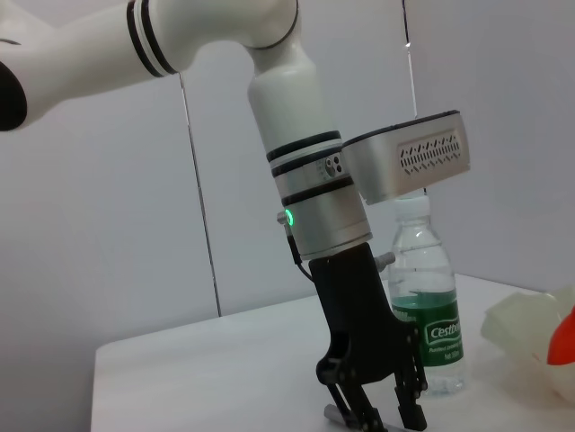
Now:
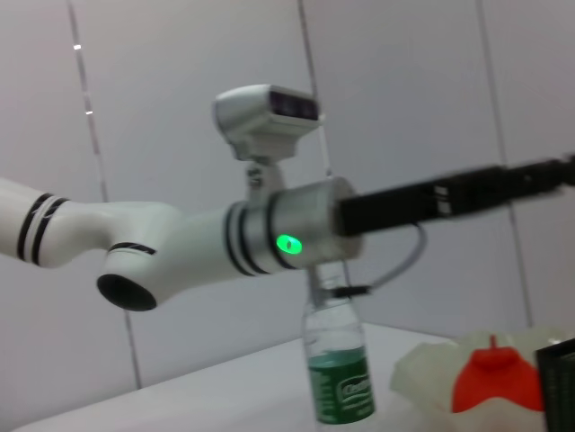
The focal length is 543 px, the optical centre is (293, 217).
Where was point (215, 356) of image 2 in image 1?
[293, 292]
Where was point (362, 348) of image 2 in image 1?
[452, 292]
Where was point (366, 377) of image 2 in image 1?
[455, 322]
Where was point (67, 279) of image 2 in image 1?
[155, 208]
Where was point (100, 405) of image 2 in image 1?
[184, 329]
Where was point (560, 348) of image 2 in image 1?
out of view
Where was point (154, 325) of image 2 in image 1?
[235, 257]
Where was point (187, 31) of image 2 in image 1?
out of view
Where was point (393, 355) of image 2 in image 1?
[478, 304]
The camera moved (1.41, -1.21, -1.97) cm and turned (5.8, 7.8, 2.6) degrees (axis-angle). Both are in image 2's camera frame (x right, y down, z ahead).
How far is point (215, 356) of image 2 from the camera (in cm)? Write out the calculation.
Match in image 1: (293, 292)
Lens distortion: small
Without the rotation = (293, 292) rotated by (-5.8, -7.8, -2.6) degrees = (223, 352)
Parallax in x = 223 - 215 = 8 px, too small to triangulate
Depth ≈ 91.7 cm
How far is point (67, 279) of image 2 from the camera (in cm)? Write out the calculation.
Match in image 1: (155, 208)
Lens distortion: small
Without the rotation = (155, 208) rotated by (-5.8, -7.8, -2.6) degrees = (73, 272)
Parallax in y = 272 - 279 = -7 px, too small to triangulate
Depth ≈ 82.9 cm
